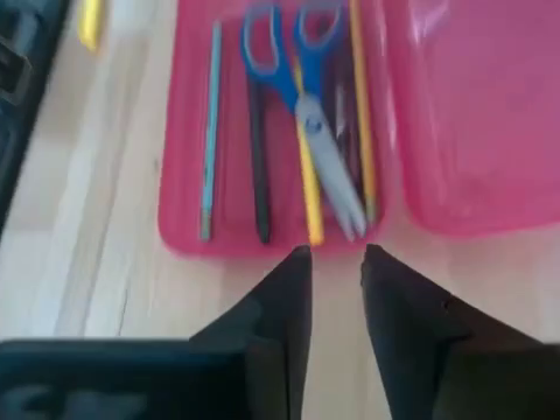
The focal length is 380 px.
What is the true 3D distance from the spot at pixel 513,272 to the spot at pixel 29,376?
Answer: Roughly 232 millimetres.
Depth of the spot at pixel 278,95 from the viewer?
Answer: Around 273 millimetres.
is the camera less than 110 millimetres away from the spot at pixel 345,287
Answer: no
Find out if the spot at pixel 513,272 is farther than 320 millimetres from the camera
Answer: no
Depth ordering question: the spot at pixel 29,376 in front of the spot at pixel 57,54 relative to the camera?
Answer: yes
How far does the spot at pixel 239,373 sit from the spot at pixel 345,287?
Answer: approx 194 millimetres
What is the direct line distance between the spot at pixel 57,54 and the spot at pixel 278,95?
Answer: Somewhere around 217 millimetres.
